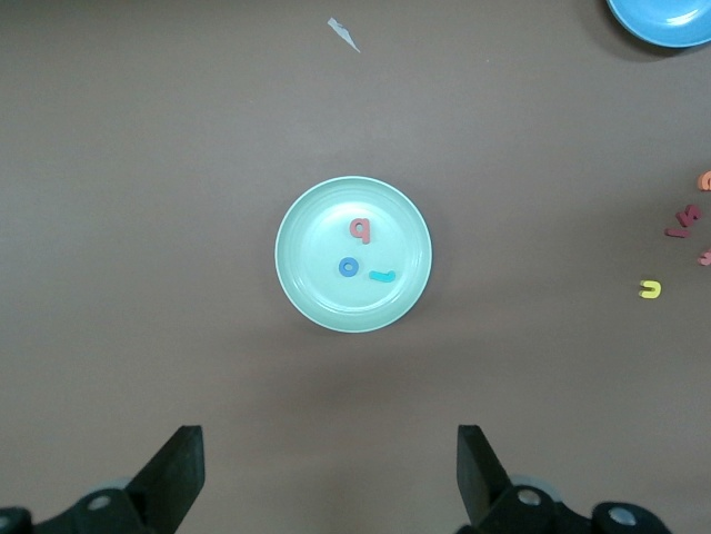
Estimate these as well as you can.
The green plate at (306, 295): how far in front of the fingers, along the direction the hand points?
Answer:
398 millimeters
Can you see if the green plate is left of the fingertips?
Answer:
Yes
